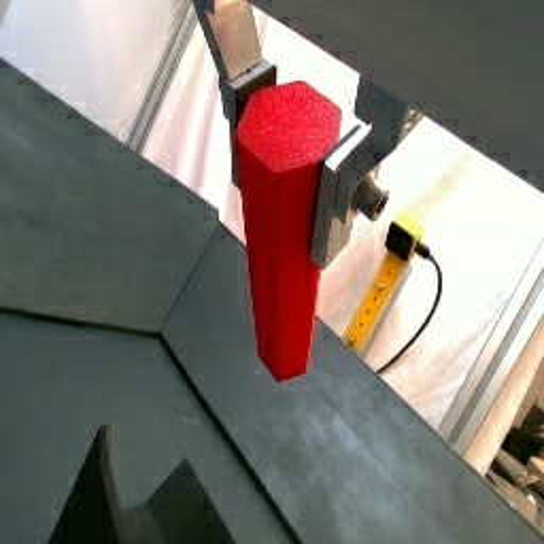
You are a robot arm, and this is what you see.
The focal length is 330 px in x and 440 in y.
what's the real distance the spot at (x=245, y=134) to the spot at (x=268, y=419)
(in centimetres) No need to be exact.
about 35 centimetres

If you stretched a string from the spot at (x=230, y=489) straight to the spot at (x=190, y=349), how long would it be in centimetres? No need to be exact.
about 17 centimetres

Depth to the spot at (x=477, y=375), please. (in centimetres) No need to be exact.
about 48 centimetres

Tell me the distance from the viewpoint to the spot at (x=137, y=41). (in centimetres) No need to be exact.
about 96 centimetres

